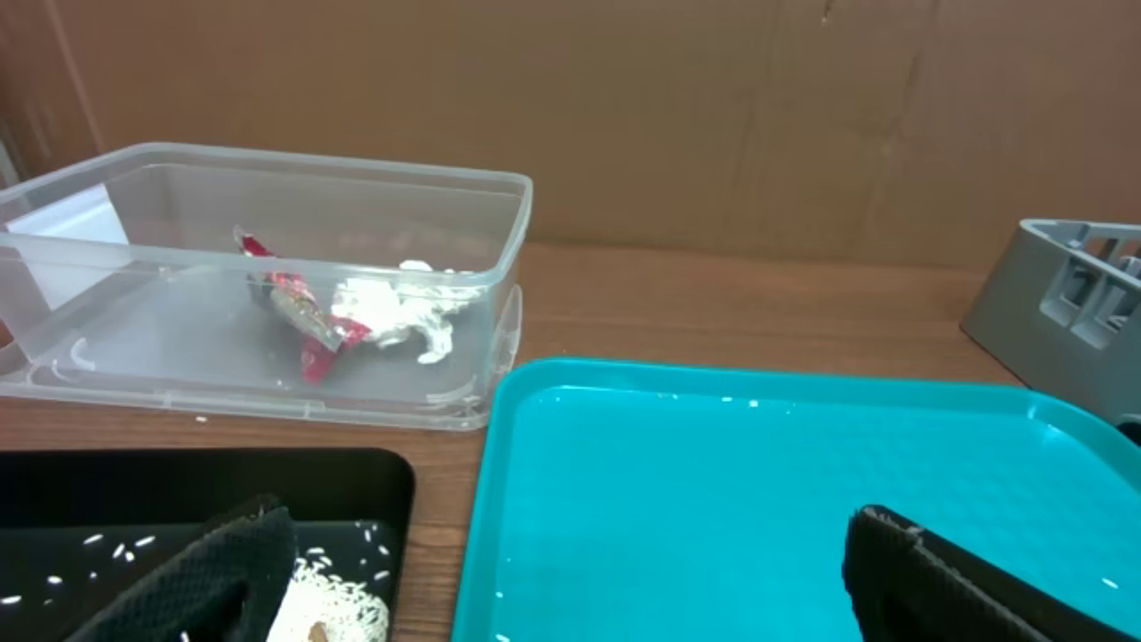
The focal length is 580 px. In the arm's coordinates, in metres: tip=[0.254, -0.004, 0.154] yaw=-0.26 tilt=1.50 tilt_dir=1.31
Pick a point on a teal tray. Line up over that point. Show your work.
Teal tray: pixel (680, 480)
Spot straight below the gripper: below the picture
Offset right in the picture ≈ 0.076 m
Offset up in the picture ≈ 0.176 m
Picture right, in the arm's axes = (cos(yaw), sin(yaw)) = (cos(-0.26), sin(-0.26)) = (0.966, -0.257)
Picture up, in the arm's axes = (-sin(yaw), cos(yaw)) = (0.257, 0.966)
Move = offset right × picture right + offset up × picture up = 0.076 × (0.966, -0.257) + 0.176 × (0.257, 0.966) = (0.119, 0.150) m
Target = tip + move = (0.254, -0.004) + (0.119, 0.150) = (0.373, 0.146) m
Length of the move = √(0.119² + 0.150²) = 0.191 m
Lined up before the move (within 0.02 m)? 0.191 ≥ 0.02, so no
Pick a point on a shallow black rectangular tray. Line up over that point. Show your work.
Shallow black rectangular tray: pixel (129, 496)
Spot straight below the gripper: below the picture
Offset right in the picture ≈ -0.195 m
Offset up in the picture ≈ 0.125 m
Picture right, in the arm's axes = (cos(yaw), sin(yaw)) = (cos(-0.26), sin(-0.26)) = (0.966, -0.257)
Picture up, in the arm's axes = (-sin(yaw), cos(yaw)) = (0.257, 0.966)
Move = offset right × picture right + offset up × picture up = -0.195 × (0.966, -0.257) + 0.125 × (0.257, 0.966) = (-0.156, 0.171) m
Target = tip + move = (0.254, -0.004) + (-0.156, 0.171) = (0.098, 0.167) m
Length of the move = √((-0.156)² + 0.171²) = 0.231 m
Lined up before the move (within 0.02 m)? 0.231 ≥ 0.02, so no
